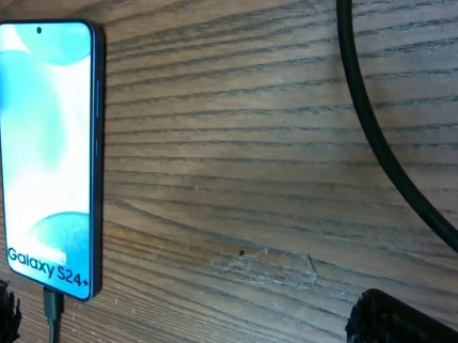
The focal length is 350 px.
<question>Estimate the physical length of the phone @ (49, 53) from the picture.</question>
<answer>0.154 m.</answer>
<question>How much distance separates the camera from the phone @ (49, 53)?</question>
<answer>0.183 m.</answer>
